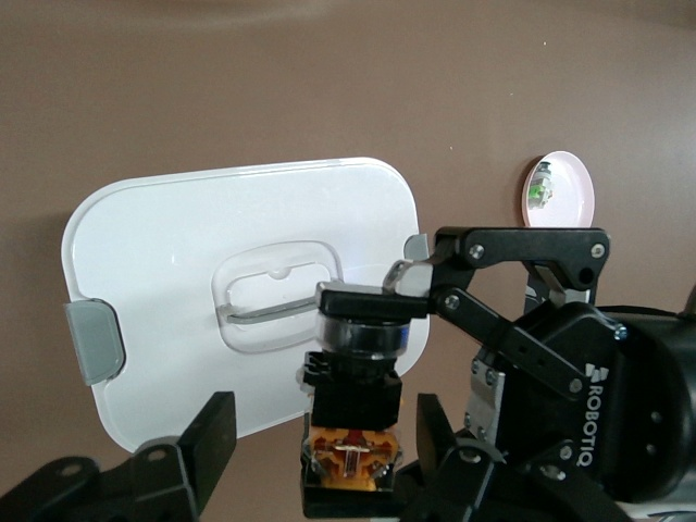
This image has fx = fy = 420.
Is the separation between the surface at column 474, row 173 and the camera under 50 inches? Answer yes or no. yes
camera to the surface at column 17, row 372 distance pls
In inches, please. 16.8
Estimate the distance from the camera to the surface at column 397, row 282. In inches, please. 5.6
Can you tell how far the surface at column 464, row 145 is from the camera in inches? 26.7
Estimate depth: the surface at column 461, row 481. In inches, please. 4.0
